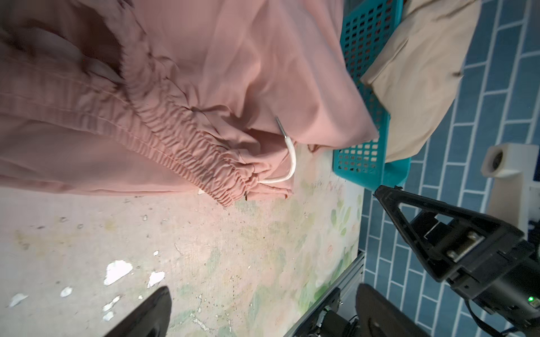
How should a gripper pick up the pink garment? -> It should pinch a fold of the fabric gently and lift slowly so the cloth doesn't snag.
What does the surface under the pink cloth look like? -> It is a pale, worn surface with chipped white patches and faint green marks.
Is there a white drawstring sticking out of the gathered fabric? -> Yes, a white cord comes out of the gathered fabric.
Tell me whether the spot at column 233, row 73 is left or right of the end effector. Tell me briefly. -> That's left.
